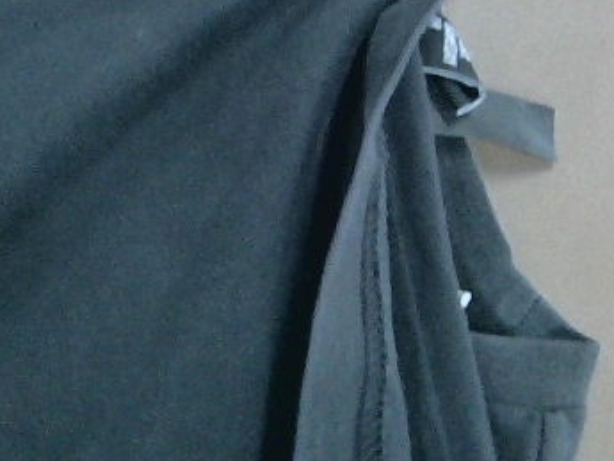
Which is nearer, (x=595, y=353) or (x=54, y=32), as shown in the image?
(x=54, y=32)

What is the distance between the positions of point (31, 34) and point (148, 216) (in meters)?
0.05

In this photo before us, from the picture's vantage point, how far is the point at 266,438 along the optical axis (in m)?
0.19

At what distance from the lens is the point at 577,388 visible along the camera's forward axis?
0.20 m

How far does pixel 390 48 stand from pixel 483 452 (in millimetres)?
94

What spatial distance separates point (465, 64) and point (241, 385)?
0.10 metres

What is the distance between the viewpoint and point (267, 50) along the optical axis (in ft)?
0.65

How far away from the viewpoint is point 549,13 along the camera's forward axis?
0.23 m

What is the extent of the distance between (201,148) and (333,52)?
0.132 ft

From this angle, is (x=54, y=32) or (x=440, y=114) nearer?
(x=54, y=32)

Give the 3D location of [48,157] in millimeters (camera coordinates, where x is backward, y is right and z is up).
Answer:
(-181, -57, 16)

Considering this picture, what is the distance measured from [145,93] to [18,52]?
2.9cm

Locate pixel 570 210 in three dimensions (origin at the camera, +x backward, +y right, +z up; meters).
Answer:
(-0.223, 0.071, 0.005)

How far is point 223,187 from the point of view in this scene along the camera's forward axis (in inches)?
7.57

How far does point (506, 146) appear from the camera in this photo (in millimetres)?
218

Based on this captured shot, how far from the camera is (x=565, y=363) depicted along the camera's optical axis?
20.2 cm

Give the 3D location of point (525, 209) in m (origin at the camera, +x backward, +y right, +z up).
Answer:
(-0.219, 0.058, 0.006)

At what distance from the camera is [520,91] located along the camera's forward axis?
0.736ft

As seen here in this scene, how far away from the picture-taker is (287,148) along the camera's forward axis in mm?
196

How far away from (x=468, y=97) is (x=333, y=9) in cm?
4.1
